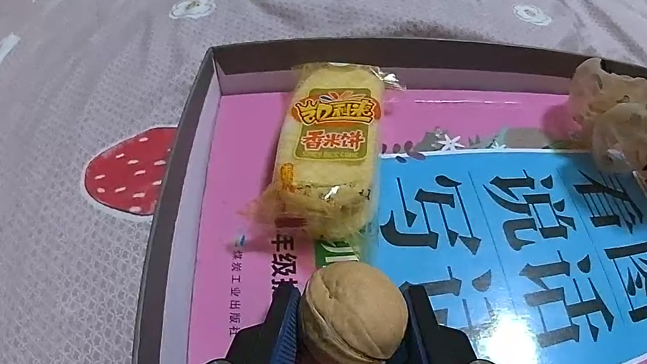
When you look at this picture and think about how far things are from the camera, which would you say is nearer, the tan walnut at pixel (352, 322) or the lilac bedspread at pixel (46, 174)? Closer: the tan walnut
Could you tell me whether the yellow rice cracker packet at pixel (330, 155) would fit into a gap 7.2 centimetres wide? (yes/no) Yes
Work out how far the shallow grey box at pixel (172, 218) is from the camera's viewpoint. Maybe 126 millimetres.
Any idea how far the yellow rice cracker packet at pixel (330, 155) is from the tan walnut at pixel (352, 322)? Around 65 millimetres, point to point.
